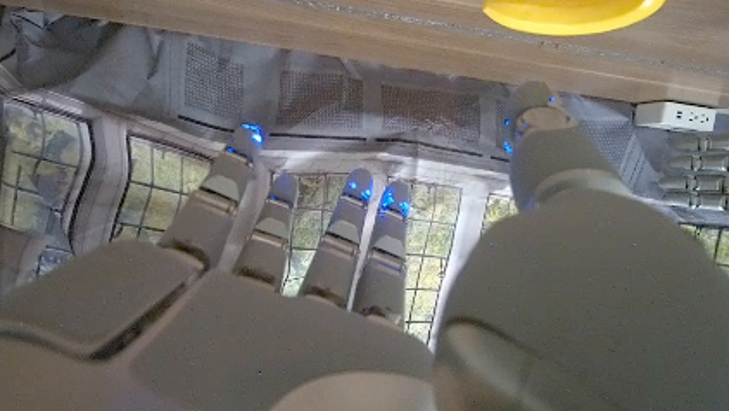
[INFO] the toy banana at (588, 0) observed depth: 39.3 centimetres
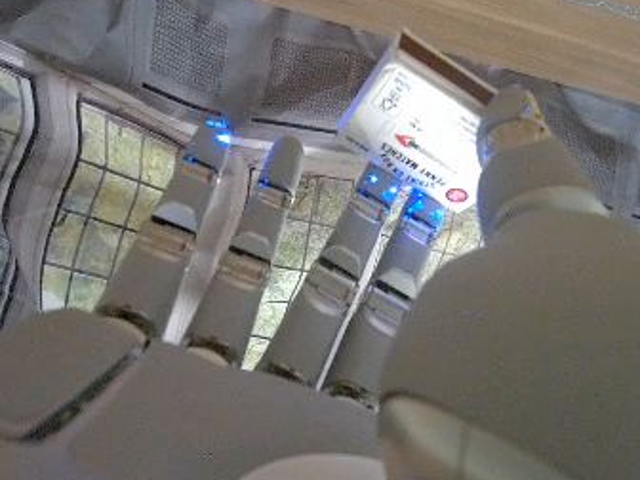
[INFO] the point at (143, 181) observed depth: 64.9 centimetres
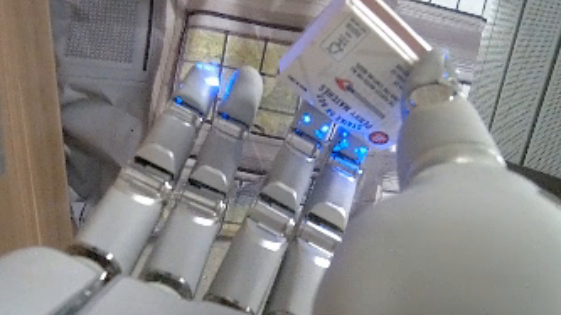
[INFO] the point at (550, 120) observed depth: 146.2 centimetres
